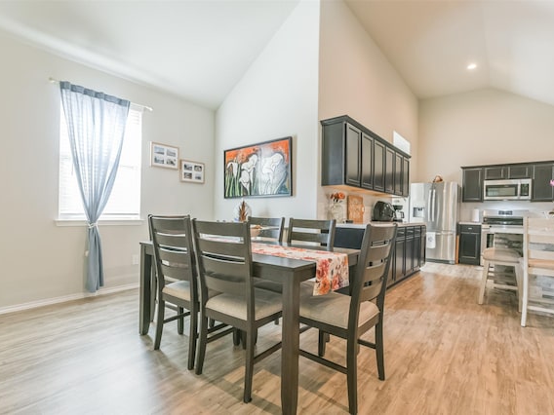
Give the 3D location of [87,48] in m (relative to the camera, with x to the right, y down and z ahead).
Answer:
(-2.14, -1.80, 3.20)

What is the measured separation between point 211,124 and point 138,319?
3.27m

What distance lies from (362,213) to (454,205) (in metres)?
2.87

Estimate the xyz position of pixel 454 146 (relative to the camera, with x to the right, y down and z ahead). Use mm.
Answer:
(4098, -1413, 6768)

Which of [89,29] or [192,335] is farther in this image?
[89,29]

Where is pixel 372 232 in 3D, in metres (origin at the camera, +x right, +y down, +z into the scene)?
(0.49, 0.13, 1.50)

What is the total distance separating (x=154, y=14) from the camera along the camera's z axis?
10.4ft

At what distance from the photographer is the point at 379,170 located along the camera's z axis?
4417 mm

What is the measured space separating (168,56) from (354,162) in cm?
276

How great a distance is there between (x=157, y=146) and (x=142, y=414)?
3.45 m

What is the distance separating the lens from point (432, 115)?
7078 millimetres

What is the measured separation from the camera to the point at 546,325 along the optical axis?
9.11 ft

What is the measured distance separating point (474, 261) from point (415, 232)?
7.72ft

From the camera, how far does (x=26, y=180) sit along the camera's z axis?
9.81 feet

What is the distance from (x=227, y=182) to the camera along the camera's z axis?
4609mm

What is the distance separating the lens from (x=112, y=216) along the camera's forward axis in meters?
3.68

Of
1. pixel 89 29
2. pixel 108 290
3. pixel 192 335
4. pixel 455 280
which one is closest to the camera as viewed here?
pixel 192 335

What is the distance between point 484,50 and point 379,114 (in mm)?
1979

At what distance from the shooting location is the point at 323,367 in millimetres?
1962

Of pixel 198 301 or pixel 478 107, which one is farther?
pixel 478 107

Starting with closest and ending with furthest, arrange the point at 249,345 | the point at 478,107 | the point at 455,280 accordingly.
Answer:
the point at 249,345
the point at 455,280
the point at 478,107

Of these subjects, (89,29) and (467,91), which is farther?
(467,91)

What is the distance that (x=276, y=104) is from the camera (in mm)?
3973
